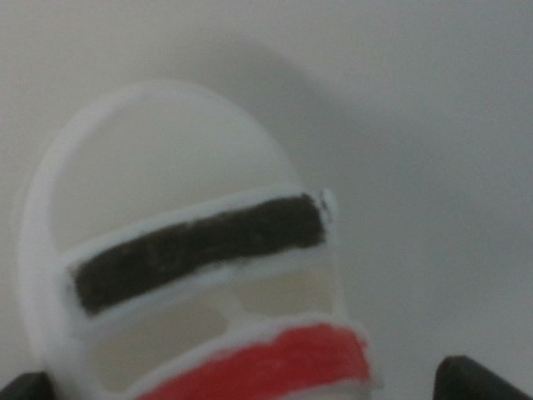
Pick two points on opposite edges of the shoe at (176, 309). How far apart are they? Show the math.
True size ≈ 6.4 cm
Edges: (31, 346), (337, 270)
Size in pixels = sqrt((337 - 31)^2 + (346 - 270)^2) = 315 px
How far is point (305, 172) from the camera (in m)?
0.134
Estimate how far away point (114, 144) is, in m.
0.117
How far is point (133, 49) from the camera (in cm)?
12.2
